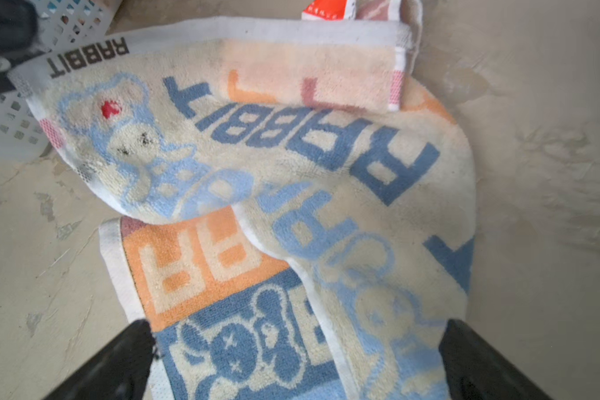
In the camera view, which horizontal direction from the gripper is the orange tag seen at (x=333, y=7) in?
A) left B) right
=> B
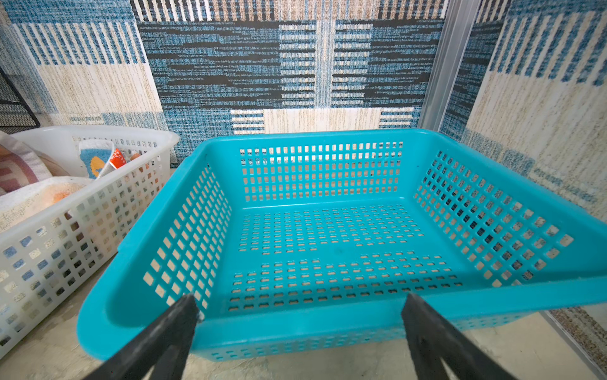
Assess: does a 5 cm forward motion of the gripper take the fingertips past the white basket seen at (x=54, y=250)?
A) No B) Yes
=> A
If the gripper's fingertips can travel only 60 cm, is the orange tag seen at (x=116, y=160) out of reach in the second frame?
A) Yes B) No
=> B
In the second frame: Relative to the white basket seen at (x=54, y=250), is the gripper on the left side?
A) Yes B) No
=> B
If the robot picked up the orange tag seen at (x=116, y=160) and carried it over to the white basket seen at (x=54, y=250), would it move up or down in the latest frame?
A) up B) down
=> B
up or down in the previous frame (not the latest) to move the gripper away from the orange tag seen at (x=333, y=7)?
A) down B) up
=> A
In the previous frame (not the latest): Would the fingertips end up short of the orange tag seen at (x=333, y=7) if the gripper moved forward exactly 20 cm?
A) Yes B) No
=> B
